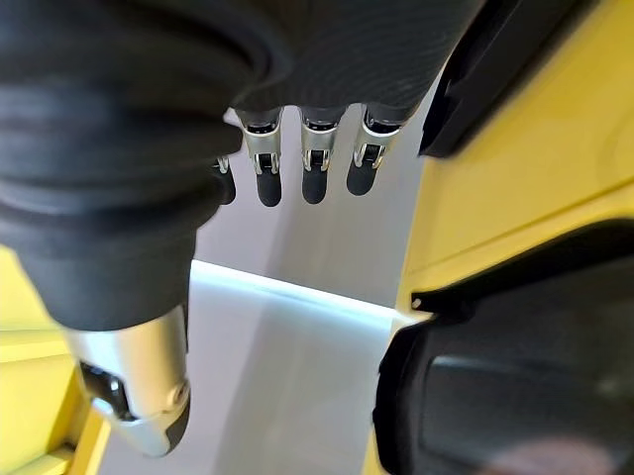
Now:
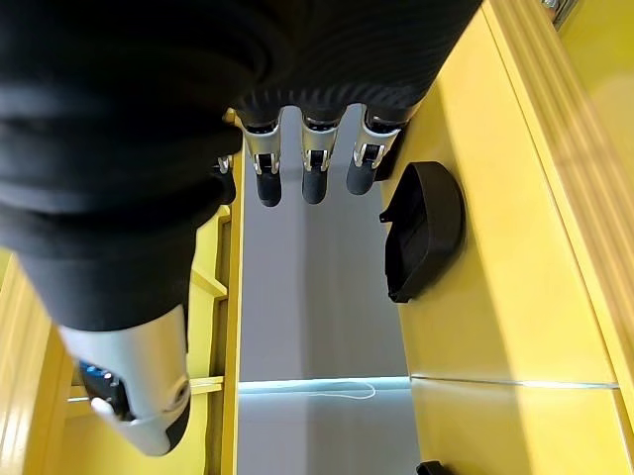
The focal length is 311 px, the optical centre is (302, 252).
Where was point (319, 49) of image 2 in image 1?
on the gripper
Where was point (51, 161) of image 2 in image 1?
on the gripper
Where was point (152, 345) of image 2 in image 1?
on the gripper
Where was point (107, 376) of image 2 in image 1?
on the gripper
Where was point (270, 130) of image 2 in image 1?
on the gripper
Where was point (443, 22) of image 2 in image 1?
on the gripper
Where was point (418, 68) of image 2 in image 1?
on the gripper
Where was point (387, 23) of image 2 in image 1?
on the gripper
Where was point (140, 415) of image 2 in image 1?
on the gripper
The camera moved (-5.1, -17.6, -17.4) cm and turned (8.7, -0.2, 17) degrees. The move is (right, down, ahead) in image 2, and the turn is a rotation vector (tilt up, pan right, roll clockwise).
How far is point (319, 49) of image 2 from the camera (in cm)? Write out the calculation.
Match in image 1: it moves with the camera, so can't triangulate
Depth by eye ≈ 6.6 cm
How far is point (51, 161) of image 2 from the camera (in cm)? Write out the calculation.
Match in image 1: it moves with the camera, so can't triangulate
Depth by eye ≈ 4.7 cm
